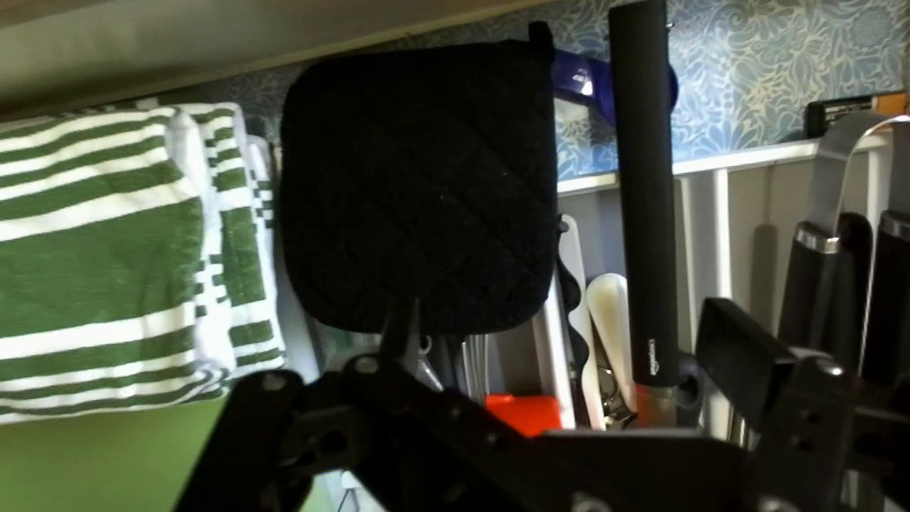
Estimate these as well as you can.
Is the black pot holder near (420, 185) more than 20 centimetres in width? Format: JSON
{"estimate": false}

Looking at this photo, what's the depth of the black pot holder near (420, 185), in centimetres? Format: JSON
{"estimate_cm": 29.5}

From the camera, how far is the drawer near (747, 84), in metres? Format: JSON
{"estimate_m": 0.319}

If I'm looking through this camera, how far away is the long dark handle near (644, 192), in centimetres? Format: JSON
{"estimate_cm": 28.5}

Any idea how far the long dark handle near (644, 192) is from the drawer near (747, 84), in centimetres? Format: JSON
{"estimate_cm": 10.8}

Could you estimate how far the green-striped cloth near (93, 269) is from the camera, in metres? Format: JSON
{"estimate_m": 0.285}

